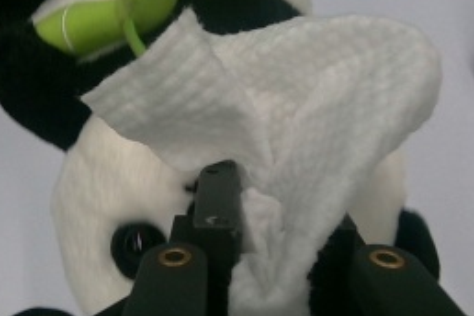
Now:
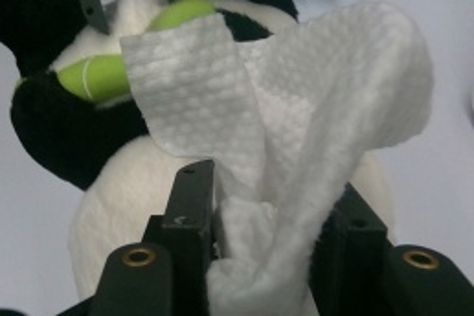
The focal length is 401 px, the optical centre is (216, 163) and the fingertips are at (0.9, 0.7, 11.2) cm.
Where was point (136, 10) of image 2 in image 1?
out of view
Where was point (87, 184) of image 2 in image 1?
[69, 143]
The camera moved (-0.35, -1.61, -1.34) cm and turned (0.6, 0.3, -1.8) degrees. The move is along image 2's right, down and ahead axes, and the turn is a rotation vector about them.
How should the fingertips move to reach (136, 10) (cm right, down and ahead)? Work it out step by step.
Same point in image 1: out of view, so can't triangulate
Estimated depth ≈ 18.0 cm
Right of the camera = (x − centre x) × depth ÷ focal length = (136 − 216) × 18.0 ÷ 401 = -3.6 cm
Down from the camera = (y − centre y) × depth ÷ focal length = (10 − 163) × 18.0 ÷ 401 = -6.9 cm
Offset = (right, down, depth) − fingertips = (-3.6, -6.9, 18.0) − (0.9, 0.7, 11.2) = (-4.5, -7.6, 6.8) cm
Would closing now pinch that exact spot? no
